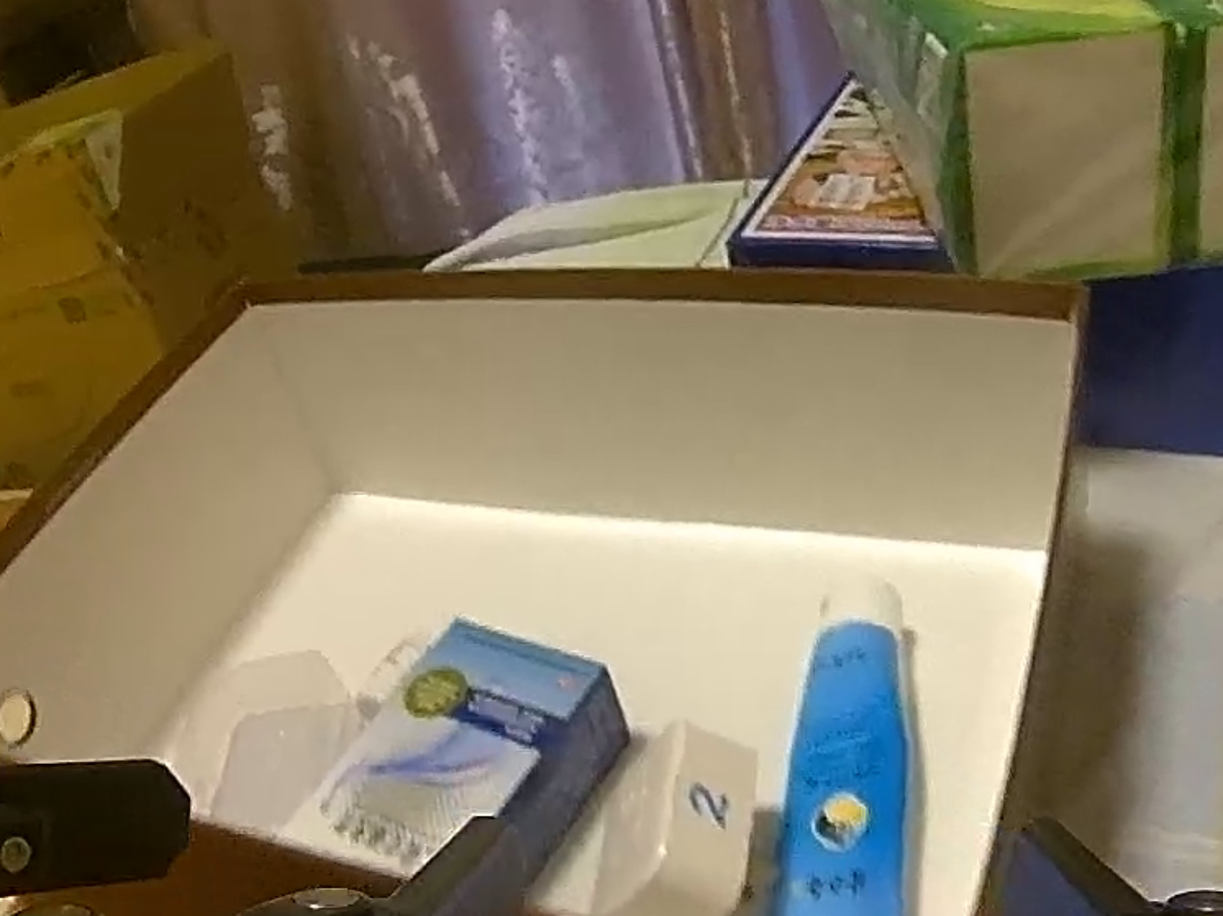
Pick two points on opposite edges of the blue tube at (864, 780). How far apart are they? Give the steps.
Actual size ≈ 4.2 cm
Edge pixels: (785, 777), (920, 783)
Size in pixels = √((920 − 785)² + (783 − 777)²) = 135 px
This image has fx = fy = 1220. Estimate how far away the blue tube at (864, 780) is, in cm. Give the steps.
Depth = focal length × actual size / size in pixels = 1220 × 4.2 / 135 = 38.0 cm
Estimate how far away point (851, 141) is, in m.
0.545
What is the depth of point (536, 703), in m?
0.375
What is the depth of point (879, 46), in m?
0.463
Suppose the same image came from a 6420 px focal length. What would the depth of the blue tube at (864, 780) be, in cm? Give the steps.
Depth = focal length × actual size / size in pixels = 6420 × 4.2 / 135 = 199.7 cm
